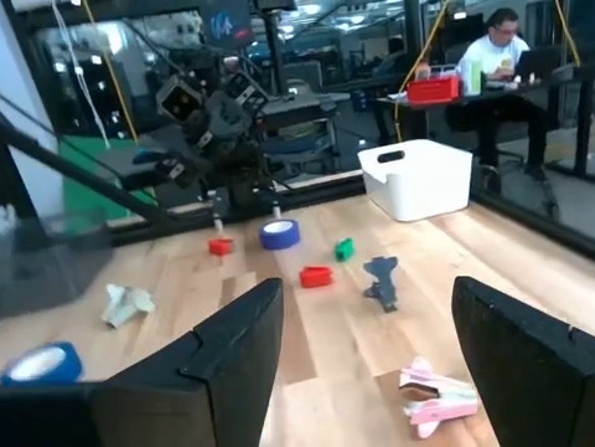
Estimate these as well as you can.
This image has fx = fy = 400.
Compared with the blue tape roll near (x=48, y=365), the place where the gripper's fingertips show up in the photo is higher.
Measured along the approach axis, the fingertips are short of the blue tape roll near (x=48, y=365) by 8.0 inches.
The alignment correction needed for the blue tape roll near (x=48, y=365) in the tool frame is 11.0 inches to the left and 7.8 inches down.
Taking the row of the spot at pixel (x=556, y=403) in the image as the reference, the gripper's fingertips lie above it.
